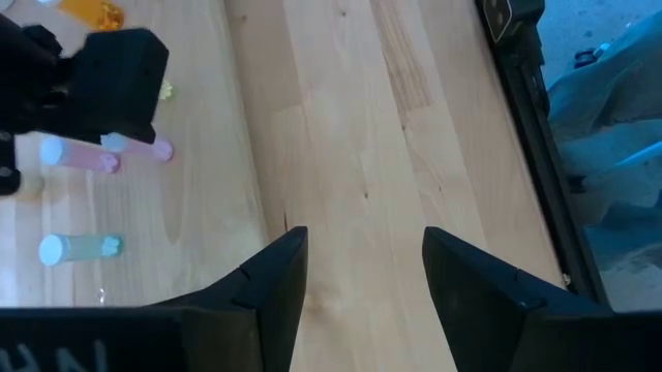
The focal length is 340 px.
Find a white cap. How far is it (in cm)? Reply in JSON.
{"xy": [54, 247], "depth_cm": 28.3}
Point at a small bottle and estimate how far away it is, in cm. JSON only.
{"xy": [93, 14], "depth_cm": 35.6}
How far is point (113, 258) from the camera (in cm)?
34.1
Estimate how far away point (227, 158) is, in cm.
32.2
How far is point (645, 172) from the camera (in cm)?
89.6
